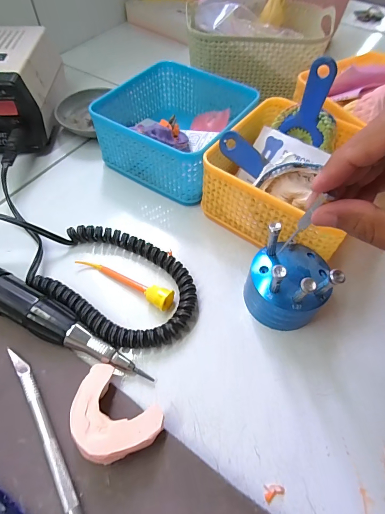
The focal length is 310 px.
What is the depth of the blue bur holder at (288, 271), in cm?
23.2
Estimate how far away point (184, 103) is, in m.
0.302
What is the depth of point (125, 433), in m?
0.182
